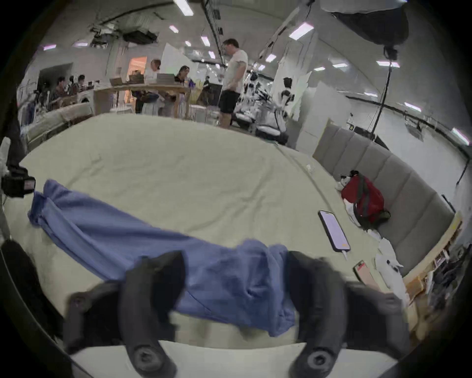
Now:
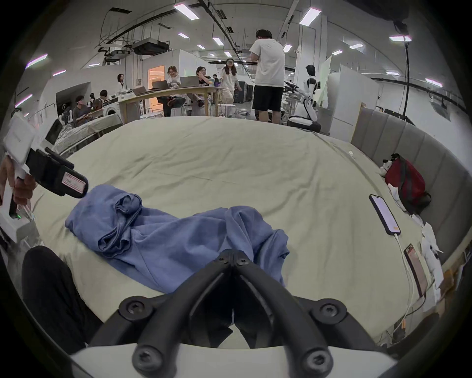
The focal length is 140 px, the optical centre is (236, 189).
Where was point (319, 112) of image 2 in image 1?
[290, 123]
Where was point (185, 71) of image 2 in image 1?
[167, 66]
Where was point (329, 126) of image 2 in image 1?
[296, 137]
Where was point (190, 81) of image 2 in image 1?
[166, 78]
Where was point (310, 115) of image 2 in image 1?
[279, 125]
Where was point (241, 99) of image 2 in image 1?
[215, 102]
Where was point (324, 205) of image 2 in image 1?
[263, 220]
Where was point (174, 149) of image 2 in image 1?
[131, 153]
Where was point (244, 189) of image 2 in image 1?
[184, 200]
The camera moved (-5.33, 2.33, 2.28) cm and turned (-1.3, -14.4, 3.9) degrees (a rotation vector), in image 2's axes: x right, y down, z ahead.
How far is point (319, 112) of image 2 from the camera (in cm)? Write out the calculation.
In image 1: (290, 123)
Lens distortion: too large to triangulate
Depth by eye ≈ 267.3 cm
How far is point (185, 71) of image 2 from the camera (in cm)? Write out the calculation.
In image 1: (167, 66)
Lens distortion: too large to triangulate
Depth by eye ≈ 487.2 cm
